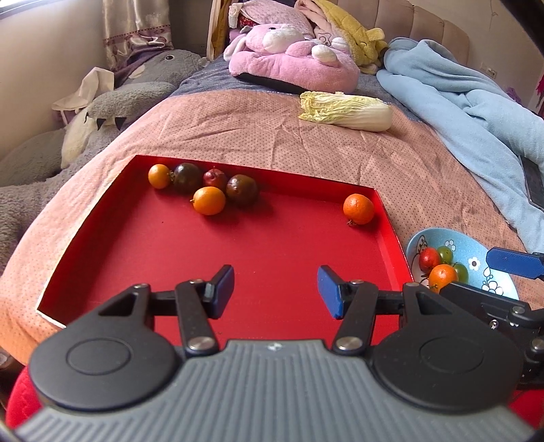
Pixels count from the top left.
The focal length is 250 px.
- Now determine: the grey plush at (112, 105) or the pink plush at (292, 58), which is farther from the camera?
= grey plush
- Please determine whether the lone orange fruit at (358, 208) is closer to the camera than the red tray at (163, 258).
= No.
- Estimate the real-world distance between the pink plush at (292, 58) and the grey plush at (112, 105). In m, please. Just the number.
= 0.598
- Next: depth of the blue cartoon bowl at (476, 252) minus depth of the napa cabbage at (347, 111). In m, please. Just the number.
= -0.202
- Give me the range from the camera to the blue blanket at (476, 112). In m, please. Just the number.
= 0.509
